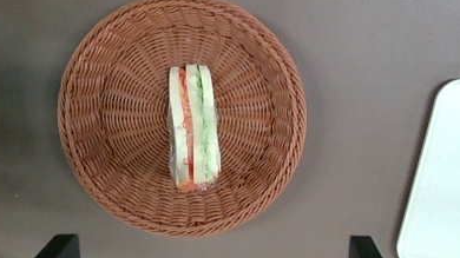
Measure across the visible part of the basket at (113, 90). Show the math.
Physical span ≈ 29.2 cm
Edge pixels: (58, 114), (306, 114)
Span in the image = 306 - 58 = 248 px
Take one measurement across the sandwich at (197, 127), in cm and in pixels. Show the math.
Physical span ≈ 5.0 cm
Edge pixels: (170, 128), (216, 127)
Span in the image = √((216 - 170)² + (128 - 127)²) = 46 px
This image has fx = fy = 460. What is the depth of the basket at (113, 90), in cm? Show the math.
Depth = focal length × physical span / span in the image = 460 × 29.2 / 248 = 54.2 cm
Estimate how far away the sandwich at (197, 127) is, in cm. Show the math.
Depth = focal length × physical span / span in the image = 460 × 5.0 / 46 = 50.0 cm
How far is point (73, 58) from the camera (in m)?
0.526
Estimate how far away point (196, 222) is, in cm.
56.6
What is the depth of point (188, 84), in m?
0.530
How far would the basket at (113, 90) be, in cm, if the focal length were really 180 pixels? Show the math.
Depth = focal length × physical span / span in the image = 180 × 29.2 / 248 = 21.2 cm
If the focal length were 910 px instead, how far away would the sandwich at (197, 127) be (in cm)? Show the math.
Depth = focal length × physical span / span in the image = 910 × 5.0 / 46 = 98.9 cm
